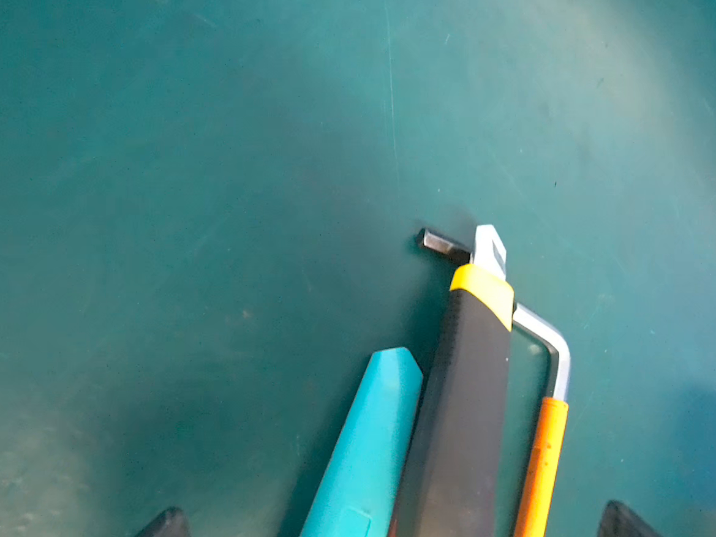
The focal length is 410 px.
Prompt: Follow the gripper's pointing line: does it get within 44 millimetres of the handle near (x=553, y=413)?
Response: Nope

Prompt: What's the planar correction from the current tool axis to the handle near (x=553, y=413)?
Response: 74 millimetres to the right, 46 millimetres down.

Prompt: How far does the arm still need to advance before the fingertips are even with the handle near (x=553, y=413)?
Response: About 76 millimetres.

